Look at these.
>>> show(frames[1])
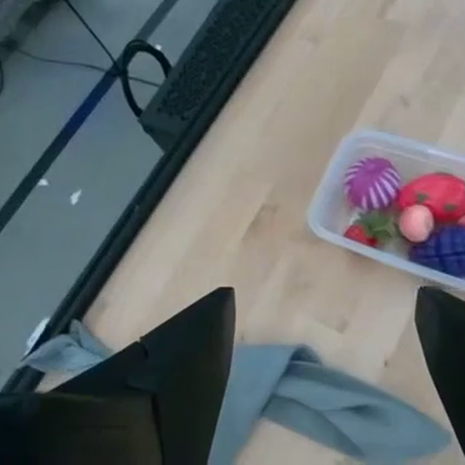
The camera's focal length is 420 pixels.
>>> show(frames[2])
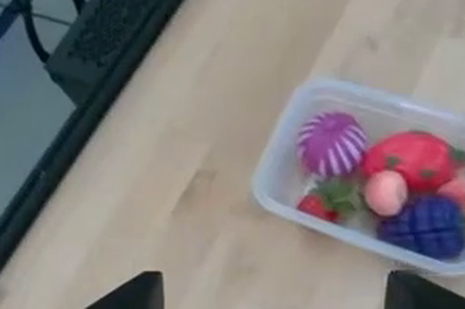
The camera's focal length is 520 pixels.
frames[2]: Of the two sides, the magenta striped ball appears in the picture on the right.
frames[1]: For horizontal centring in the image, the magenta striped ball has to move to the left.
